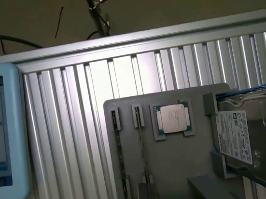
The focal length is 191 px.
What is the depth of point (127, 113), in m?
0.307
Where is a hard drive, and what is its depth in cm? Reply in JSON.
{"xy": [247, 139], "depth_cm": 21.2}
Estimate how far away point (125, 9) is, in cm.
118.8
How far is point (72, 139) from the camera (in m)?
0.315
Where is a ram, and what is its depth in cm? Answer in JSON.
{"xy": [141, 145], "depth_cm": 30.6}
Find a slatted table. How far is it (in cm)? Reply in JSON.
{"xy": [84, 96], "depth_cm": 31.5}
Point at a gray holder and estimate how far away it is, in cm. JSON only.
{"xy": [170, 164], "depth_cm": 30.7}
